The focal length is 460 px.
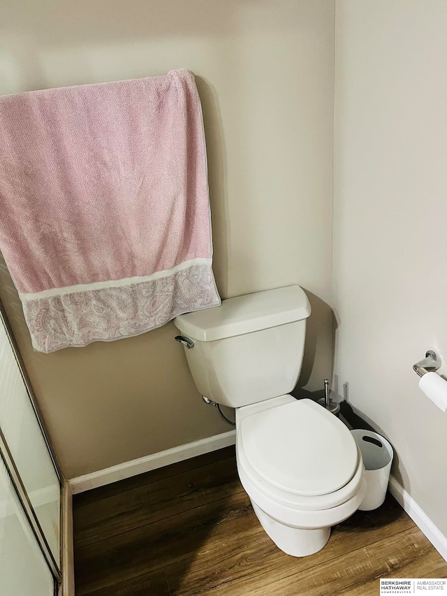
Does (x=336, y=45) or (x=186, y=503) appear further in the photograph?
(x=186, y=503)

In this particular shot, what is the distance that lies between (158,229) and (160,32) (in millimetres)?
593

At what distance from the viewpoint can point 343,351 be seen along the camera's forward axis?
6.29 ft

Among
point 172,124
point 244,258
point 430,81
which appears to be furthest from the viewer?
point 244,258

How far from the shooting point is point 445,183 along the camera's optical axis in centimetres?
120

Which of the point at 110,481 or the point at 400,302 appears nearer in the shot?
the point at 400,302

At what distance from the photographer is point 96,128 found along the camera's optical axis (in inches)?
53.7

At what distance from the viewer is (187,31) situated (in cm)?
141

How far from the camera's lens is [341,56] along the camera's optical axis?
1.53 meters

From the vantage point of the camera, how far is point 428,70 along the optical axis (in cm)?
118

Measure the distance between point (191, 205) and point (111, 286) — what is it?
0.38 meters

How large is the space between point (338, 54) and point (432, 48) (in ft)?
1.49

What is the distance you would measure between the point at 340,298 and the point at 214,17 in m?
1.10

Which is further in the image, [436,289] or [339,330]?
[339,330]

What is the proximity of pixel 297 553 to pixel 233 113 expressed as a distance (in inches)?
59.3

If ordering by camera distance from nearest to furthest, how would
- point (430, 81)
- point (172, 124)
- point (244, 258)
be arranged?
point (430, 81)
point (172, 124)
point (244, 258)

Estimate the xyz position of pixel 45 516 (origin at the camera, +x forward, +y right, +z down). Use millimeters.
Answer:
(1449, -566, 693)

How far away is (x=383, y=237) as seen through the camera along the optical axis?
1.50m

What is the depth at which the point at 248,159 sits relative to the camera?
160 centimetres

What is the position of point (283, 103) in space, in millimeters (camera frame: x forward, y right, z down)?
(1568, 207, -666)

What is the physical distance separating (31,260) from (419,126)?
1.20 m

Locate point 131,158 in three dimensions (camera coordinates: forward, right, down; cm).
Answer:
(142, -29, -44)

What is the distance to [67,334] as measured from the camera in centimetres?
155
